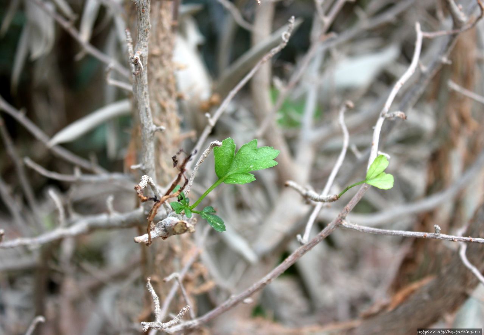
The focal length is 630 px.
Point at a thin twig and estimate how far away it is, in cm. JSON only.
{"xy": [241, 84], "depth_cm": 29.6}
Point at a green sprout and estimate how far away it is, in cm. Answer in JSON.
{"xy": [229, 175], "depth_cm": 22.0}
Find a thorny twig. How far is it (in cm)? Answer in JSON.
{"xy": [332, 172], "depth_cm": 28.3}
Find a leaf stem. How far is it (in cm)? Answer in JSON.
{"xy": [207, 193], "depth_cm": 21.7}
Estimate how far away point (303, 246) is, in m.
0.26
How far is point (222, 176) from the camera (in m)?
0.22
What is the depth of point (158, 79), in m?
0.31
